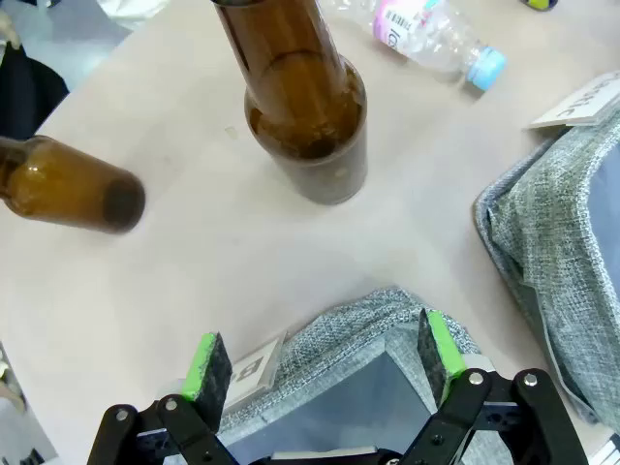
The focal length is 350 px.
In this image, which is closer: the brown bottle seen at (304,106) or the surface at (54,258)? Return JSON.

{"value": "brown bottle seen at (304,106)"}

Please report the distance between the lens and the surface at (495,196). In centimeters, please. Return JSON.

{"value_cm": 22.5}

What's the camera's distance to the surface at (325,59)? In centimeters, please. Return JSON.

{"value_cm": 10.5}

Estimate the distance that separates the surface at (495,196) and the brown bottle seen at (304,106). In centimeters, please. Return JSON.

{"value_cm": 17.1}

